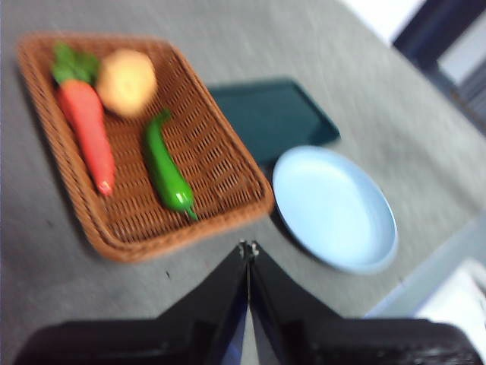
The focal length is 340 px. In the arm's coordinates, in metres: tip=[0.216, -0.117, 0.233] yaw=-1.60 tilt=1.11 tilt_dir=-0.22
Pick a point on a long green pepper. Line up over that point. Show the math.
Long green pepper: at (165, 168)
Going straight down, the gripper lands: below the picture
Gap right in the picture ≈ -0.028 m
Gap up in the picture ≈ 0.187 m
Picture right, in the arm's axes = (cos(yaw), sin(yaw)) = (cos(-1.60), sin(-1.60)) = (-0.029, -1.000)
Picture up, in the arm's axes = (-sin(yaw), cos(yaw)) = (1.000, -0.029)
Move = gap right × picture right + gap up × picture up = -0.028 × (-0.029, -1.000) + 0.187 × (1.000, -0.029) = (0.188, 0.023) m
Goal = tip + move = (0.216, -0.117) + (0.188, 0.023) = (0.404, -0.094) m
Length of the move = √(0.188² + 0.023²) = 0.189 m
Lined up before moving (within 0.02 m)? 0.189 ≥ 0.02, so no
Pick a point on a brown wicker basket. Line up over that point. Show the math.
Brown wicker basket: at (228, 163)
Going straight down, the gripper lands: below the picture
Gap right in the picture ≈ 0.042 m
Gap up in the picture ≈ 0.220 m
Picture right, in the arm's axes = (cos(yaw), sin(yaw)) = (cos(-1.60), sin(-1.60)) = (-0.029, -1.000)
Picture up, in the arm's axes = (-sin(yaw), cos(yaw)) = (1.000, -0.029)
Move = gap right × picture right + gap up × picture up = 0.042 × (-0.029, -1.000) + 0.220 × (1.000, -0.029) = (0.219, -0.048) m
Goal = tip + move = (0.216, -0.117) + (0.219, -0.048) = (0.435, -0.165) m
Length of the move = √(0.219² + (-0.048)²) = 0.224 m
Lined up before moving (within 0.02 m)? 0.224 ≥ 0.02, so no
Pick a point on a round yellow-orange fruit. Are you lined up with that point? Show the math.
Round yellow-orange fruit: at (127, 80)
Going straight down, the gripper lands: below the picture
Gap right in the picture ≈ -0.091 m
Gap up in the picture ≈ 0.276 m
Picture right, in the arm's axes = (cos(yaw), sin(yaw)) = (cos(-1.60), sin(-1.60)) = (-0.029, -1.000)
Picture up, in the arm's axes = (-sin(yaw), cos(yaw)) = (1.000, -0.029)
Move = gap right × picture right + gap up × picture up = -0.091 × (-0.029, -1.000) + 0.276 × (1.000, -0.029) = (0.279, 0.083) m
Goal = tip + move = (0.216, -0.117) + (0.279, 0.083) = (0.495, -0.034) m
Length of the move = √(0.279² + 0.083²) = 0.291 m
Lined up (within 0.02 m)? 0.291 ≥ 0.02, so no
